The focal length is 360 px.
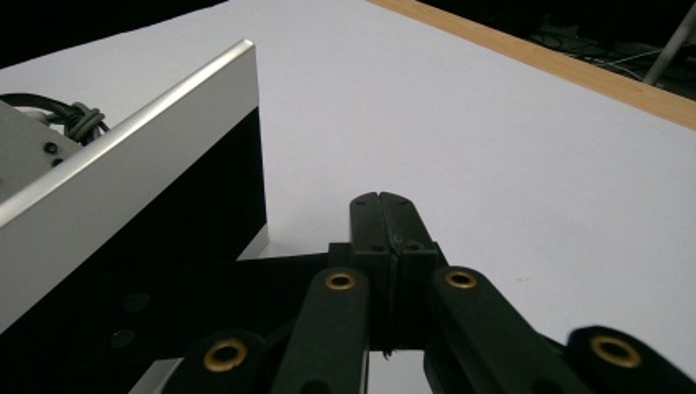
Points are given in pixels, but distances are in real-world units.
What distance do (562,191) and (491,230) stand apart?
0.077 m

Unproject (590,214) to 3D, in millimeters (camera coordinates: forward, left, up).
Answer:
(271, -185, -13)

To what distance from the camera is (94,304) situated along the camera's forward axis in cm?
10.5

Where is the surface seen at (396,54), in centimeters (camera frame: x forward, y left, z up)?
(43.8, -6.0, 17.4)

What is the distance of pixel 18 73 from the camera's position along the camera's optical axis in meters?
0.425

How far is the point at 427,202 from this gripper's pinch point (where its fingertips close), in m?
0.179

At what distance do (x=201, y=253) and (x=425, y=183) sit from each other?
0.614 feet

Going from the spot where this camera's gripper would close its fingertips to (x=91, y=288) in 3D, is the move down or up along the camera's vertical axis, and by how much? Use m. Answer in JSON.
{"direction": "down", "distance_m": 0.023}

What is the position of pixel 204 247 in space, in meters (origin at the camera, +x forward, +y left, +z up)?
(0.175, 0.070, -0.025)

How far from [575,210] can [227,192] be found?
0.835ft

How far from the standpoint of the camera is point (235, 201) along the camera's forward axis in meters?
0.186

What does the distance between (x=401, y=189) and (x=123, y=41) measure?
440 mm

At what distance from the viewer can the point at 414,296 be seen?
0.079m

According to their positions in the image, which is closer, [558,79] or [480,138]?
[480,138]

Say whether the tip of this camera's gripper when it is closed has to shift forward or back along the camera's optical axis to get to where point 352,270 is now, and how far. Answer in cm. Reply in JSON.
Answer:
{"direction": "back", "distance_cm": 3.8}

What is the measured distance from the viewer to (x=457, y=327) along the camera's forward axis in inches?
2.34

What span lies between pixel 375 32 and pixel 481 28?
6.53 inches

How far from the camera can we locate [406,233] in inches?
3.38

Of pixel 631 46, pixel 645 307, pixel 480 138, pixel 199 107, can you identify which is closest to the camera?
pixel 199 107

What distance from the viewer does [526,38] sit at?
1909mm

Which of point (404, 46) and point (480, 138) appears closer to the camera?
point (480, 138)

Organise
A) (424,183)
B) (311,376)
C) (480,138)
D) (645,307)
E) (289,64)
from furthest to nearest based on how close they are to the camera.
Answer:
(289,64)
(480,138)
(424,183)
(645,307)
(311,376)

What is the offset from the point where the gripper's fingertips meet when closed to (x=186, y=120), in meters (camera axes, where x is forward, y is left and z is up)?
(0.014, 0.066, 0.034)

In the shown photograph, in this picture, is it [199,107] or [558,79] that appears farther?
[558,79]

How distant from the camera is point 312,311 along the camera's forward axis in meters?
0.062

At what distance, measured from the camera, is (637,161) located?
307mm

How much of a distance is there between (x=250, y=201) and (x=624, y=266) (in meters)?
0.251
